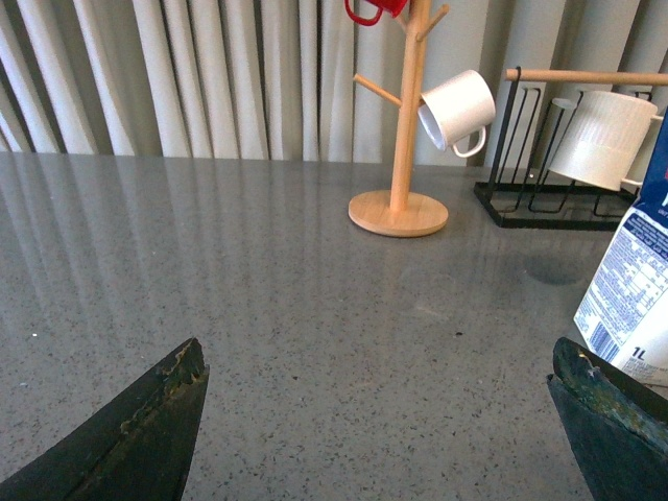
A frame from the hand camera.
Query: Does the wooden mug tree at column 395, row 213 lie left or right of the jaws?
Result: right
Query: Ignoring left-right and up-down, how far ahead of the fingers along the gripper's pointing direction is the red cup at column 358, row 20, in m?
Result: 0.424 meters
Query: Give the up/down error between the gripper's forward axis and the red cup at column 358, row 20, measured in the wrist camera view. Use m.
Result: 0.067 meters up
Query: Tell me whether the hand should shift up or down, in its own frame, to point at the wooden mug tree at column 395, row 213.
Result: down
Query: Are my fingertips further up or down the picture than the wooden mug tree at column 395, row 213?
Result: down
